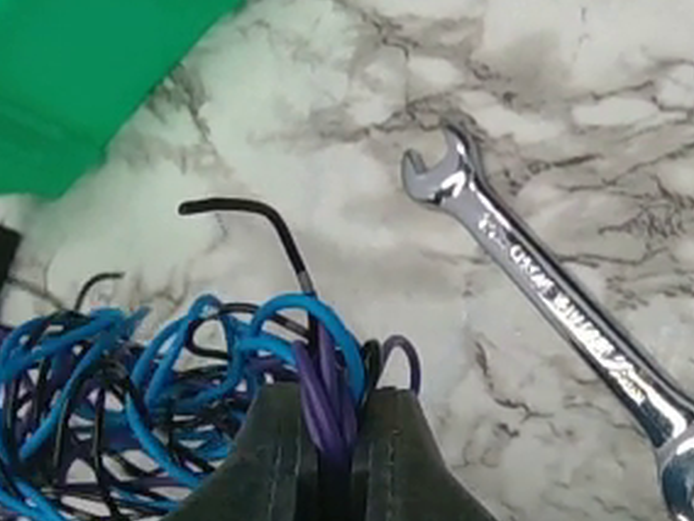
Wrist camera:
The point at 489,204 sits 26.8 cm from the camera.
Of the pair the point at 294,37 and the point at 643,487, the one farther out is the point at 294,37.
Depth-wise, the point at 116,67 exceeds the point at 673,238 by 14.5 cm.
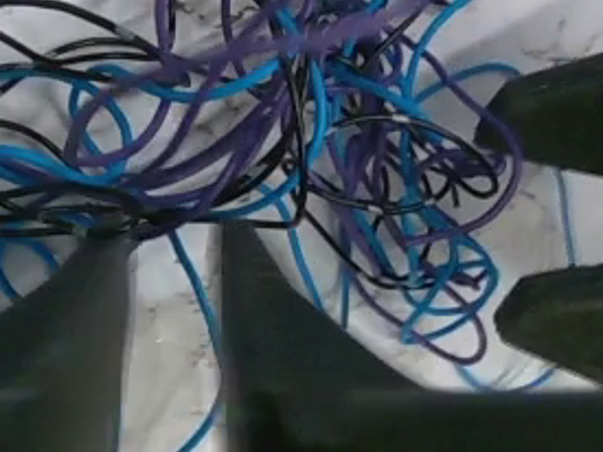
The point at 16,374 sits 8.0 cm from the camera.
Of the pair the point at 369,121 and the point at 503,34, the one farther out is the point at 503,34.
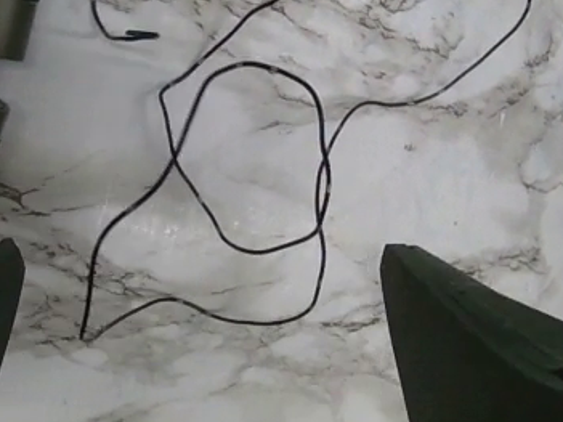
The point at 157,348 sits 24.3 cm from the camera.
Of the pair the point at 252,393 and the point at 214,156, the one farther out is the point at 252,393.
